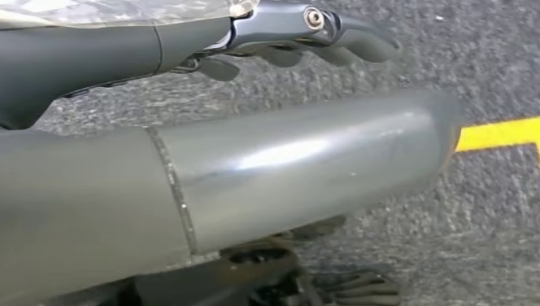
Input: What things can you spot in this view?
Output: Grey rounded cylindrical part, dark mechanical parts, carpet, yellow strip
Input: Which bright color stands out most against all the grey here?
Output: Yellow
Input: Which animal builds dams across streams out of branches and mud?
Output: Beavers build dams out of branches and mud.
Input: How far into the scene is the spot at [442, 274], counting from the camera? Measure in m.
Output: 0.375
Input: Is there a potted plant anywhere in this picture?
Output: No, there is no potted plant in view.
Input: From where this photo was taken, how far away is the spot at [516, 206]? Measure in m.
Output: 0.350
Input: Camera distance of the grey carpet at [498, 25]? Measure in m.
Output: 0.344
